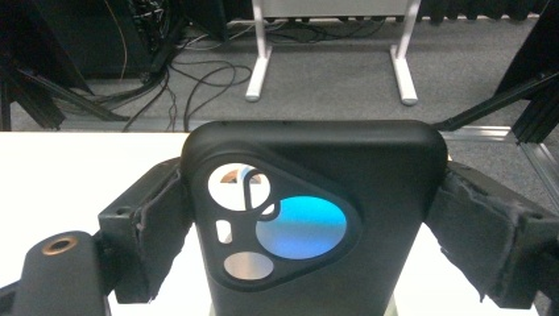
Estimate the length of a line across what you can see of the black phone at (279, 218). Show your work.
Physical size ≈ 7.0 cm
Edges: (195, 218), (423, 218)
Size in the image = 423 − 195 = 228 px
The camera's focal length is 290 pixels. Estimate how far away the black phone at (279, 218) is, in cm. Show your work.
Depth = focal length × physical size / size in the image = 290 × 7.0 / 228 = 8.9 cm
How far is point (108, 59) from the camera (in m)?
1.341
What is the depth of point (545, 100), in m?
1.032
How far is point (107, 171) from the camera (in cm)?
35.8
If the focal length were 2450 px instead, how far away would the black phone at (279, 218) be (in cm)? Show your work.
Depth = focal length × physical size / size in the image = 2450 × 7.0 / 228 = 75.2 cm
